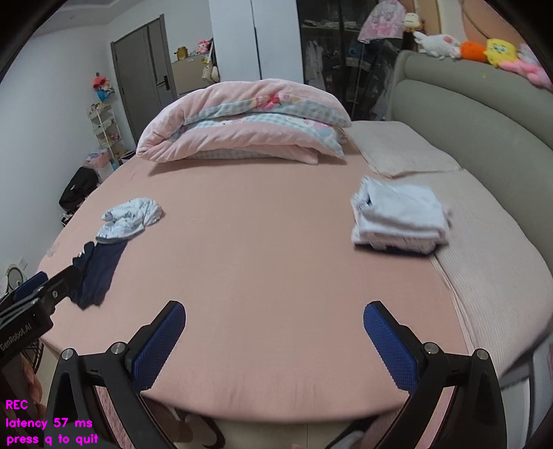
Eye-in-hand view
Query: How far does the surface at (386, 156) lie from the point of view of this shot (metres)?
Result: 0.731 m
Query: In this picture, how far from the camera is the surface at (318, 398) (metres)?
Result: 0.264 m
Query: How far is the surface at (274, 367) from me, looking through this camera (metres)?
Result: 0.311 m
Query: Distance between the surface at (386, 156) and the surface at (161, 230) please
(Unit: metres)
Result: 0.868 m
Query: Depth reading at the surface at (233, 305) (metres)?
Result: 0.405 m
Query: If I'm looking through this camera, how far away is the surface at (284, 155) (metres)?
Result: 0.807 m
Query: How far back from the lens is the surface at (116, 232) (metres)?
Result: 0.546 m
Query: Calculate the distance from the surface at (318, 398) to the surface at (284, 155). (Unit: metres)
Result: 0.802 m
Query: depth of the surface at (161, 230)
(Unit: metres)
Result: 0.597 m
